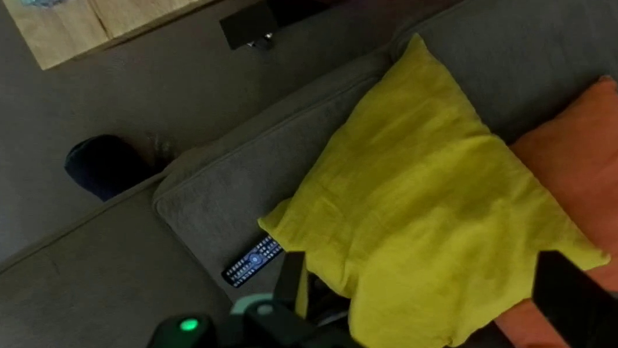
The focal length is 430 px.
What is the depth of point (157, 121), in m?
1.257
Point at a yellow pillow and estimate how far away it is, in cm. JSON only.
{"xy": [428, 215], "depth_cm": 59.4}
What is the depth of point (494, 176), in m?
0.589
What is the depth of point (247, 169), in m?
0.810
